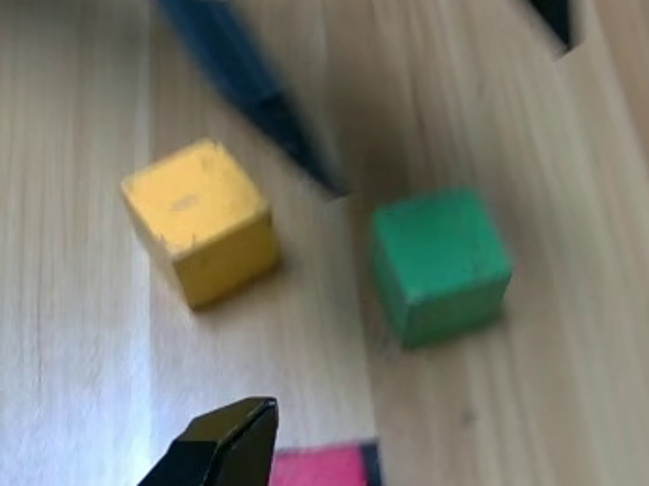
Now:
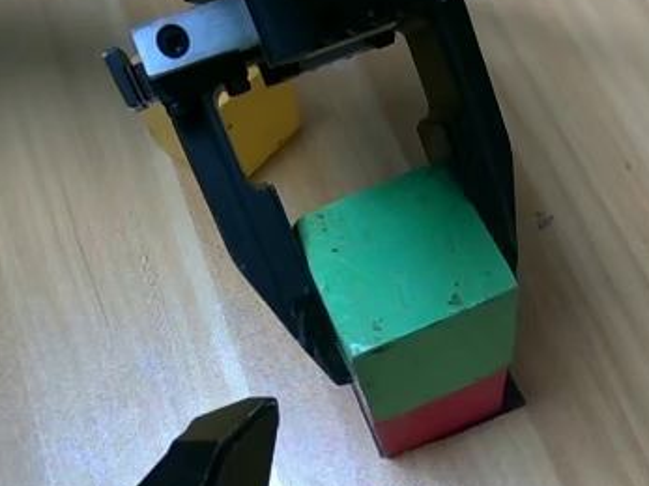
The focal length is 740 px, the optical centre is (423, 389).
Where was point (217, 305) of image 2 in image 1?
[149, 410]
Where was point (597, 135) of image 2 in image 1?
[542, 346]
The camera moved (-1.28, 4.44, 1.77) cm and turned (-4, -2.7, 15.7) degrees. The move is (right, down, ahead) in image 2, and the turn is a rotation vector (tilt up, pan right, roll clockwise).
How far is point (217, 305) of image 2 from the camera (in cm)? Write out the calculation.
In image 1: (149, 410)
Lens distortion: small
Without the rotation = (149, 410) rotated by (4, 2.7, -15.7) degrees = (197, 426)
Disparity in y = 426 - 305 = 121 px
Pixels from centre = 426 - 389 = 37 px
Depth = (focal length * move down - pixels from centre * move ahead) / disparity = (740 * 4.44 - 37 * 1.77) / 121 = (3285.6 - 65.49) / 121 = 3220.11 / 121 = 26.6 cm
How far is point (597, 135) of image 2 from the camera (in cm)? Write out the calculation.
In image 1: (542, 346)
Lens distortion: small
Without the rotation = (542, 346) rotated by (4, 2.7, -15.7) degrees = (555, 258)
Disparity in y = 258 - 135 = 123 px
Pixels from centre = 258 - 389 = -131 px
Depth = (focal length * move down - pixels from centre * move ahead) / disparity = (740 * 4.44 - (-131) * 1.77) / 123 = (3285.6 - (-231.87)) / 123 = 3517.47 / 123 = 28.6 cm
